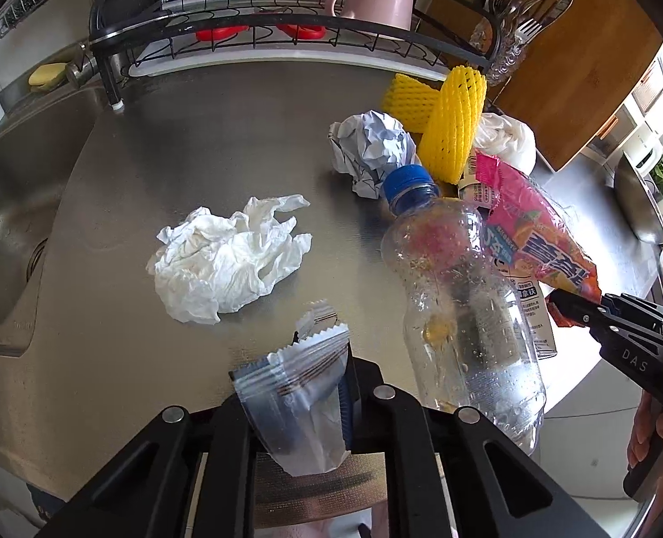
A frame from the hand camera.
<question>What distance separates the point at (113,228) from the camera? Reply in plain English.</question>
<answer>I'd estimate 0.135 m.</answer>
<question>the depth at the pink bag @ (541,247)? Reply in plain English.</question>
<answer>That's 0.129 m.</answer>
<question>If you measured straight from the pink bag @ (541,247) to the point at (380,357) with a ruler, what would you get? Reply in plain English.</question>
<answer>Approximately 0.116 m.</answer>
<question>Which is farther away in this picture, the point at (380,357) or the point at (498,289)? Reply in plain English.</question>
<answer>It's the point at (380,357).</answer>
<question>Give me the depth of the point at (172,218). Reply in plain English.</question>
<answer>Around 0.146 m.</answer>
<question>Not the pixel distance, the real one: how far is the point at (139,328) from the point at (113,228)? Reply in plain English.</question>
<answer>approx 0.072 m</answer>
